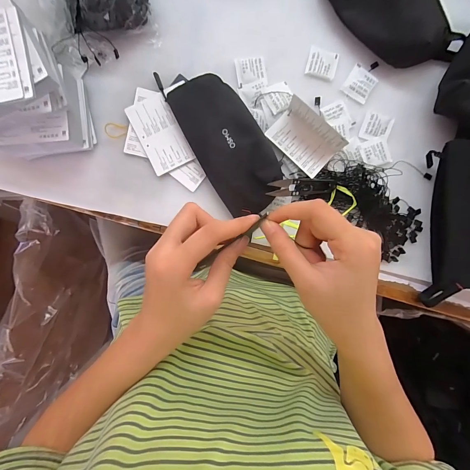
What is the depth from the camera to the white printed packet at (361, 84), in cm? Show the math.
Edges: (368, 70), (350, 98)
Real size across the view ≈ 4.5 cm
Apparent size = √((368 − 350)² + (98 − 70)²) = 33 px
Focal length ≈ 270 px
Distance = focal length × real size / apparent size = 270 × 4.5 / 33 = 36.8 cm
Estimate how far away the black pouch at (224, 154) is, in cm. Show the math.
Edges: (187, 80), (266, 208)
Real size across the view ≈ 19.3 cm
Apparent size = √((266 − 187)² + (208 − 80)²) = 150 px
Distance = focal length × real size / apparent size = 270 × 19.3 / 150 = 34.7 cm
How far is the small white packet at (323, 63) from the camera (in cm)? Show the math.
Edges: (307, 59), (336, 68)
Real size across the view ≈ 4.2 cm
Apparent size = √((336 − 307)² + (68 − 59)²) = 30 px
Distance = focal length × real size / apparent size = 270 × 4.2 / 30 = 37.8 cm
